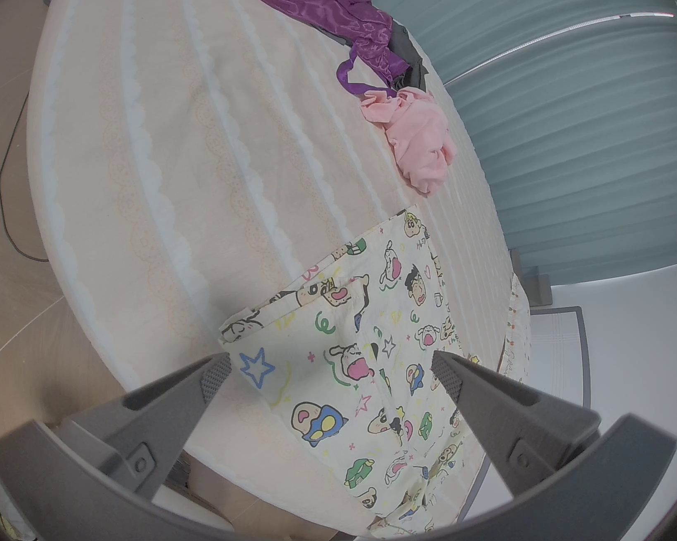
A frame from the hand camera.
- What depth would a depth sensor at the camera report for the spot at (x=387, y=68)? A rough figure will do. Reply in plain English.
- It's 34 centimeters away.
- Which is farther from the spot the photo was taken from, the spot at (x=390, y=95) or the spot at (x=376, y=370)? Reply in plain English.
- The spot at (x=390, y=95) sits farther back.
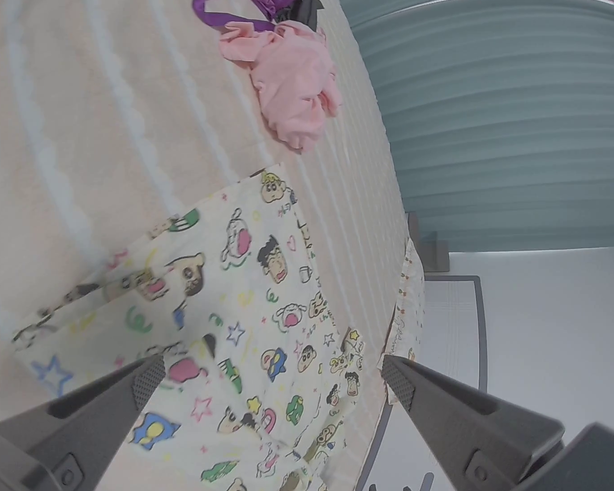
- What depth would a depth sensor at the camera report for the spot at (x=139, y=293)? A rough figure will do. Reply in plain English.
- It's 14 centimeters away.
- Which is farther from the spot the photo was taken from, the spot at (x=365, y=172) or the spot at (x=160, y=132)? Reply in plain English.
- The spot at (x=365, y=172) sits farther back.
